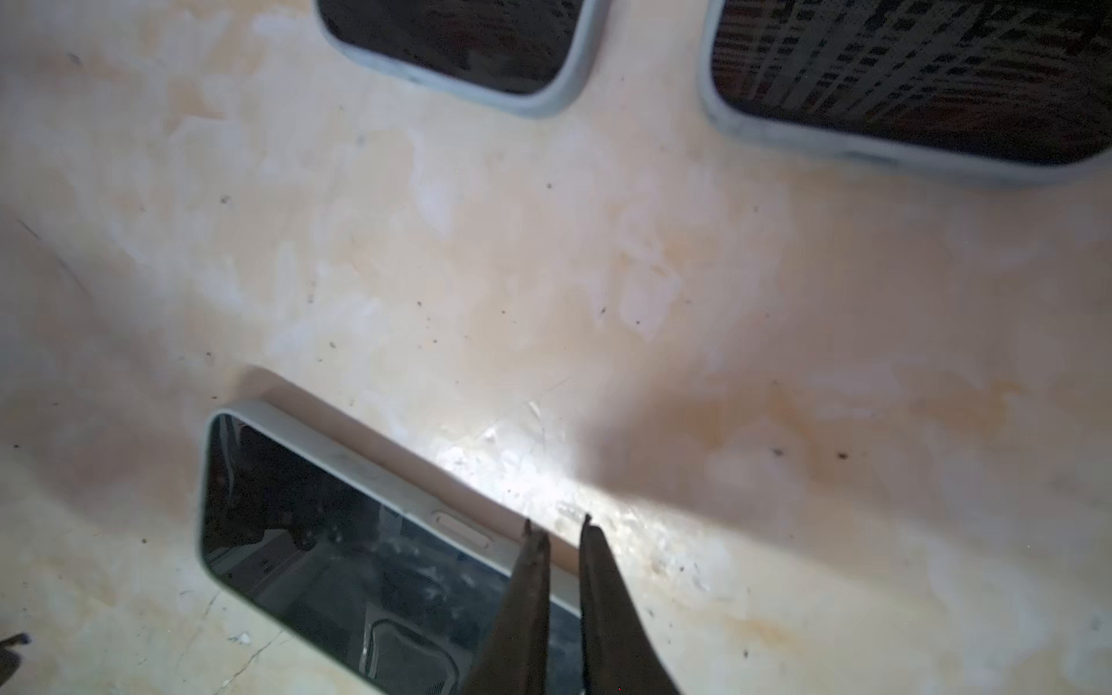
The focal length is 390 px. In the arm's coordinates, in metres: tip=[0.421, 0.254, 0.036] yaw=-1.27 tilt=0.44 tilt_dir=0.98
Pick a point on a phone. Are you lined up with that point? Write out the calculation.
Phone: pixel (376, 573)
Spot straight below the gripper: (579, 514)
Error right in the picture ~ -0.069 m
Error up in the picture ~ -0.028 m
Picture right, in the arm's axes = (cos(yaw), sin(yaw)) = (cos(-1.27), sin(-1.27)) = (0.296, -0.955)
Picture up, in the arm's axes = (-sin(yaw), cos(yaw)) = (0.955, 0.296)
Move = error right * picture right + error up * picture up = -0.069 * (0.296, -0.955) + (-0.028) * (0.955, 0.296) = (-0.047, 0.058) m
Goal = tip + move = (0.421, 0.254) + (-0.047, 0.058) = (0.374, 0.312) m
Distance to move = sqrt((-0.047)**2 + 0.058**2) = 0.075 m
Lined up (within 0.02 m)? 0.075 >= 0.02, so no
